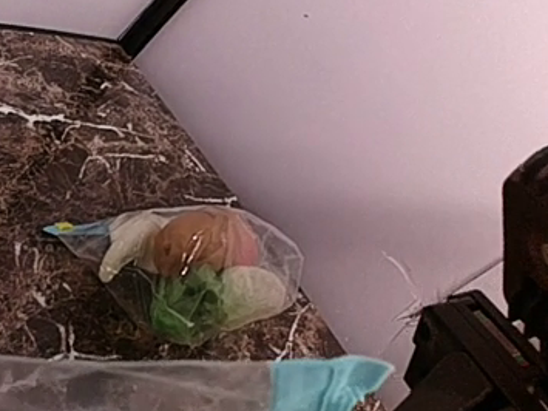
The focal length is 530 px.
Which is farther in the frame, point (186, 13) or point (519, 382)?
point (186, 13)

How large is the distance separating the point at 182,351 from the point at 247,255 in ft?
0.342

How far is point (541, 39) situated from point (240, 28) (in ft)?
1.412

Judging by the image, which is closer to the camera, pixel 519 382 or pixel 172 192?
pixel 519 382

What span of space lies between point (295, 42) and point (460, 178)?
29.7 cm

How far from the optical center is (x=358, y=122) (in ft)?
2.369

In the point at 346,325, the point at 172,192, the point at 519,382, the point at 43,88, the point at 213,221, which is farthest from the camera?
the point at 346,325

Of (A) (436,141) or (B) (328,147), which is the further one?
(B) (328,147)

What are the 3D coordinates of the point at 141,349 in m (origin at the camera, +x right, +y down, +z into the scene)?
(-0.107, 0.118, 0.412)

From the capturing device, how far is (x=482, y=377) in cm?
15.0

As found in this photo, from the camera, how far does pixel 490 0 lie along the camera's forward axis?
0.636m

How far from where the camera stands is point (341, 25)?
71.3cm

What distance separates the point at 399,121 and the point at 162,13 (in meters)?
0.397

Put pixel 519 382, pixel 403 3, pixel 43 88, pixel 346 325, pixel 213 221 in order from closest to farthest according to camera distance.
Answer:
pixel 519 382
pixel 213 221
pixel 43 88
pixel 403 3
pixel 346 325

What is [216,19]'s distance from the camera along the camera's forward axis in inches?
30.62

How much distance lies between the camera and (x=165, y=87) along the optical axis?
2.687 feet

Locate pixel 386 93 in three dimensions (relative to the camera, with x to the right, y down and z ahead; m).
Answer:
(0.156, -0.151, 0.704)

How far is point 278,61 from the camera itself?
751 mm

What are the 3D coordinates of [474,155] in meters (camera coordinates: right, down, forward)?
(0.268, -0.067, 0.672)

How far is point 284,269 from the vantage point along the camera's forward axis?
49.2 cm

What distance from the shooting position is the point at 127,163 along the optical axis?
1.866 ft

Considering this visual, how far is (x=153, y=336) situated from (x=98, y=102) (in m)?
0.307

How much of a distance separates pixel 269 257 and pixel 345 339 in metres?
0.345
